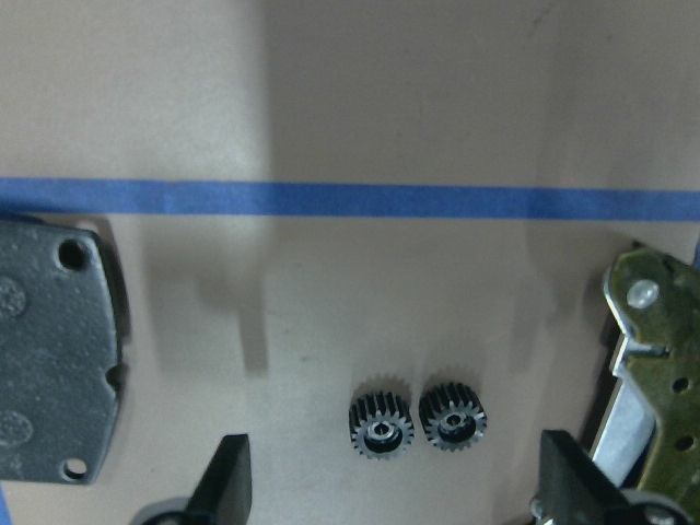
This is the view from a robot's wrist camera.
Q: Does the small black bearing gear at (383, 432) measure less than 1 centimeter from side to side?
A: No
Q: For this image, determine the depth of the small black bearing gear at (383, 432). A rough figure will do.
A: 17 centimeters
